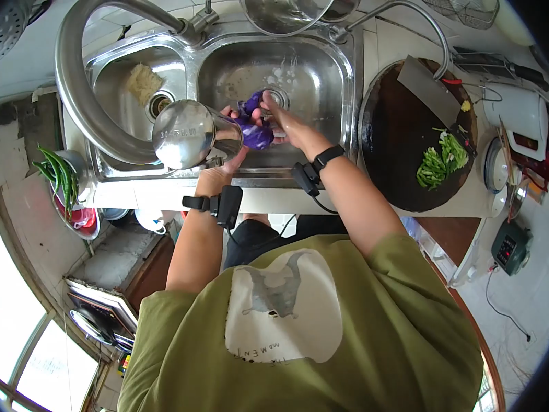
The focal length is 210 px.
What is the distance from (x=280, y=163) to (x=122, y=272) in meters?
1.010

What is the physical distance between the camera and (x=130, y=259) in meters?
0.976

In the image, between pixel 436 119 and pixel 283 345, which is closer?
pixel 283 345

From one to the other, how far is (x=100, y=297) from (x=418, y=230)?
73.55 inches

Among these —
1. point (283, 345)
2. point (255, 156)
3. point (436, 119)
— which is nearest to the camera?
point (283, 345)

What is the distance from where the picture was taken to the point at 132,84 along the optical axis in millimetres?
456

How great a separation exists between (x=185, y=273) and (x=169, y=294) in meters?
0.046

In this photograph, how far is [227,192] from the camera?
33.8 cm

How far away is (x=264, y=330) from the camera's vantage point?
19.2cm

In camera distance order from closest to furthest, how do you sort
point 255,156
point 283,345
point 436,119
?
point 283,345 → point 436,119 → point 255,156

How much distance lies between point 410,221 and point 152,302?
1.487 m

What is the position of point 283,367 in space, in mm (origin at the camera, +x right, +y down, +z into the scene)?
(12, 155, 159)

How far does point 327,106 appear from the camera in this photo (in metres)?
0.516

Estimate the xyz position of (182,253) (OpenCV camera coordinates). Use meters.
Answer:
(-0.151, 0.080, 0.320)

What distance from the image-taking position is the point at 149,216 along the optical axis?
104.2cm

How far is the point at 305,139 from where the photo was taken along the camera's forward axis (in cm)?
39.7

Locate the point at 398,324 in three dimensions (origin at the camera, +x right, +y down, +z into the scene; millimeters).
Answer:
(120, 111, 152)

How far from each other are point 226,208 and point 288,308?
18.2 cm

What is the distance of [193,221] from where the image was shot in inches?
13.19

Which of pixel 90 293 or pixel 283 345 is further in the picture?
pixel 90 293

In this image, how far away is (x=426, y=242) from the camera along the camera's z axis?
4.837 feet

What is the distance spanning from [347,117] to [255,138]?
22.1cm
